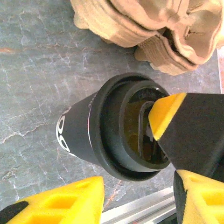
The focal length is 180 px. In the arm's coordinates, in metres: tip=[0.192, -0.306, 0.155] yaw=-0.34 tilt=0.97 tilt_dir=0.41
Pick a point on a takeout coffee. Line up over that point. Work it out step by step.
Takeout coffee: pixel (129, 126)
Spot straight below the gripper: (40, 160)
Gap right in the image ~ 0.023 m
Gap up in the image ~ 0.030 m
Image right, in the arm's axes = (cos(yaw), sin(yaw)) = (cos(-0.34), sin(-0.34)) = (0.943, -0.333)
Image up, in the arm's axes = (-sin(yaw), cos(yaw)) = (0.333, 0.943)
Move = gap right * image right + gap up * image up = 0.023 * (0.943, -0.333) + 0.030 * (0.333, 0.943) = (0.032, 0.021) m
Target = tip + move = (0.192, -0.306) + (0.032, 0.021) = (0.224, -0.285) m
Length of the move = sqrt(0.032**2 + 0.021**2) = 0.038 m
Already lined up (within 0.02 m)? 0.038 >= 0.02, so no
